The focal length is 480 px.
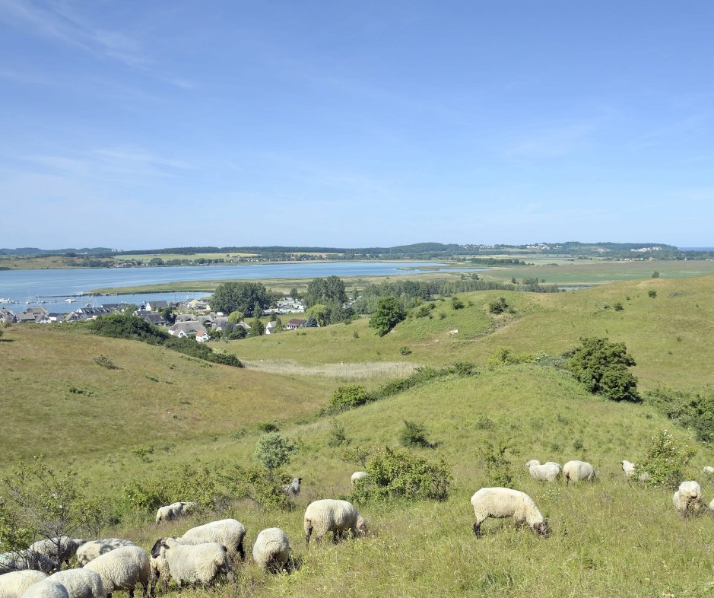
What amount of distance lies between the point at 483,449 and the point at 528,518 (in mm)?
13376

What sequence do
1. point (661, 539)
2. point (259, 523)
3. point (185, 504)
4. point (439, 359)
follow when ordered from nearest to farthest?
1. point (661, 539)
2. point (259, 523)
3. point (185, 504)
4. point (439, 359)

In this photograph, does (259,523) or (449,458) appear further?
(449,458)

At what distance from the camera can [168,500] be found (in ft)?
62.8

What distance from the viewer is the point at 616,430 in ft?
93.7

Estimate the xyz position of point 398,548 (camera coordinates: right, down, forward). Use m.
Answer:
(0.88, 5.37, 10.27)

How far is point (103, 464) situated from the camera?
1220 inches

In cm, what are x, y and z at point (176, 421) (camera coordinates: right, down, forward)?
(-1697, 1153, 4432)

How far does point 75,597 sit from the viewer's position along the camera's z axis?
8.48 meters

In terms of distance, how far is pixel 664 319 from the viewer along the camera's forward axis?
67.3 metres

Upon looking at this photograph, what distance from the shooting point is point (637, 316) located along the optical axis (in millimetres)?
69637

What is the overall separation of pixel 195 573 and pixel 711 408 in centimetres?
3483

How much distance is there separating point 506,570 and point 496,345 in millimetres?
62260

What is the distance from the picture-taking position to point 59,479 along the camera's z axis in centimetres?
2548

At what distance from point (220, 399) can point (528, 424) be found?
33.8m

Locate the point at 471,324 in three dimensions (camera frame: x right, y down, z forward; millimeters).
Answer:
(18384, 4241, 78383)

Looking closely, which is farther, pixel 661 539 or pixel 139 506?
pixel 139 506

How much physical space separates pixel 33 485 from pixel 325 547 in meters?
18.6

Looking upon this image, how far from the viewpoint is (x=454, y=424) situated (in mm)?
30852

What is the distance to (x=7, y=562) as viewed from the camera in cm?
1167

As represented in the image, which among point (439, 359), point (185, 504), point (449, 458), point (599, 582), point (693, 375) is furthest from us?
point (439, 359)

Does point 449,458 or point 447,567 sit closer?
point 447,567

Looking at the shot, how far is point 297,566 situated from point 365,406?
3134 cm
